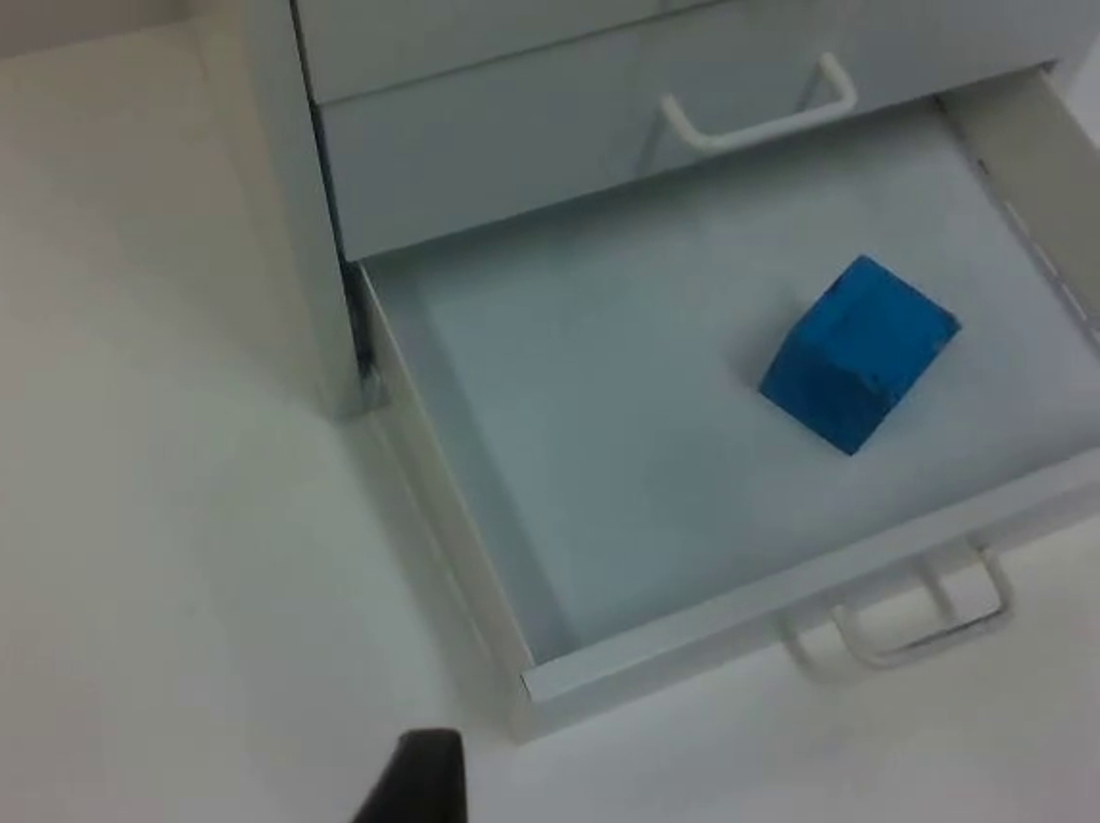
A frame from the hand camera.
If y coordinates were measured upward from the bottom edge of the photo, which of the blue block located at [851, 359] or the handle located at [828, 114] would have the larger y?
the handle

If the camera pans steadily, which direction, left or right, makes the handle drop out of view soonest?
left

